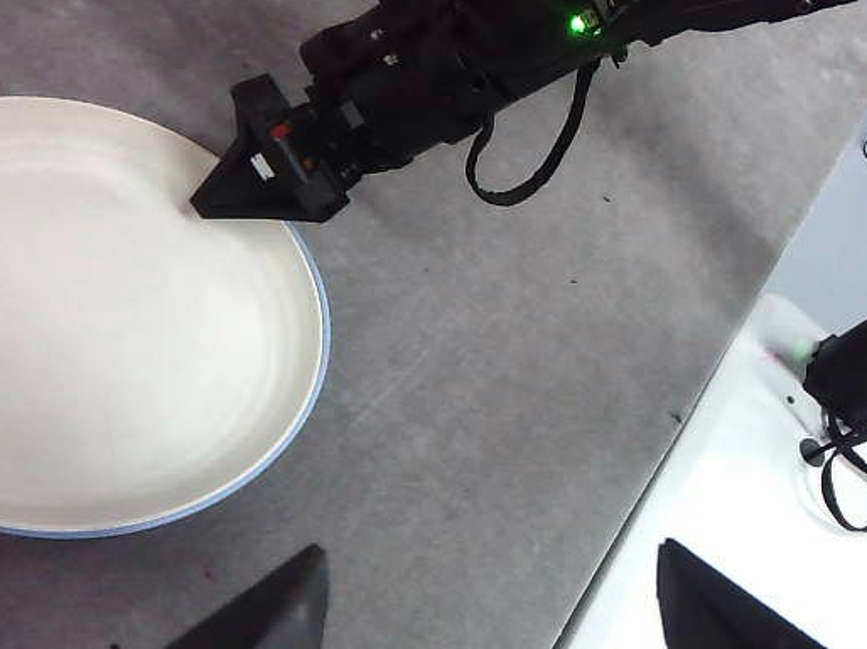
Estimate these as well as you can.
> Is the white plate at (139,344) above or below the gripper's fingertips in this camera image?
above
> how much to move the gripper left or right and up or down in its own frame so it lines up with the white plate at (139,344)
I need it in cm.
left: 16 centimeters / down: 3 centimeters
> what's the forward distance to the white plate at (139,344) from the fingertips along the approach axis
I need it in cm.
22 centimeters
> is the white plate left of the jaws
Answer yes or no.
yes
